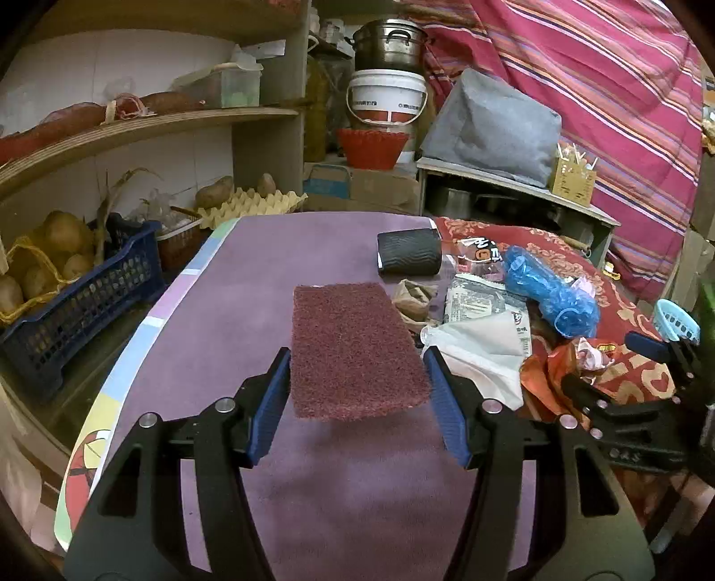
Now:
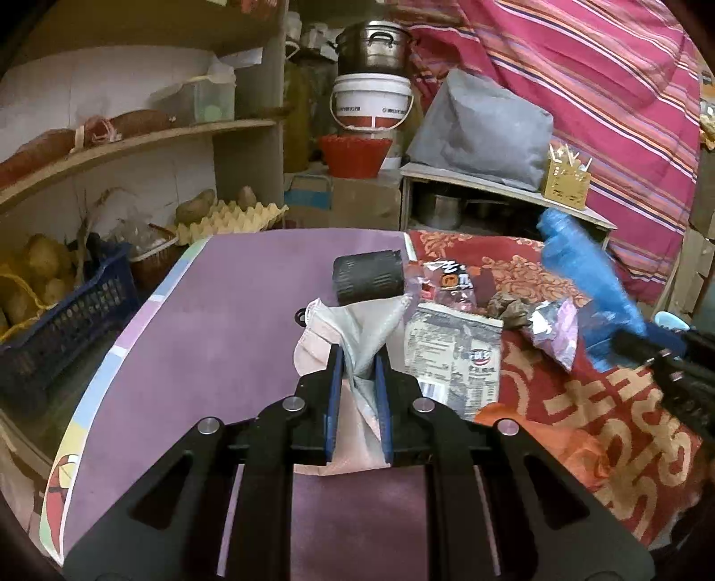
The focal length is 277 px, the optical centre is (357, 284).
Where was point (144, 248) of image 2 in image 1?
[169, 227]
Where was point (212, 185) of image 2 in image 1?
[230, 173]
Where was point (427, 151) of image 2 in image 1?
[440, 146]
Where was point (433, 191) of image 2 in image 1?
[446, 185]
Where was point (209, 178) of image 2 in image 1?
[227, 165]
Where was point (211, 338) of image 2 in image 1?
[259, 306]
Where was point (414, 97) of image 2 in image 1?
[427, 94]
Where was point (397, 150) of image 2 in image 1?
[411, 145]
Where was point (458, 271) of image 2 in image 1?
[490, 245]
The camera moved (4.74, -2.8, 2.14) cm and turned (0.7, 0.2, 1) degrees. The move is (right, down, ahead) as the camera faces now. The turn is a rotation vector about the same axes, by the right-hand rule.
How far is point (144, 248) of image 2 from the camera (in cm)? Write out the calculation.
Match in image 1: (169, 227)
Lens distortion: too large to triangulate
Depth by eye ~ 40.7 cm
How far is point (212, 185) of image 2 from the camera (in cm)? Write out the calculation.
Match in image 1: (230, 173)
Lens distortion: too large to triangulate
Depth by eye ~ 80.0 cm
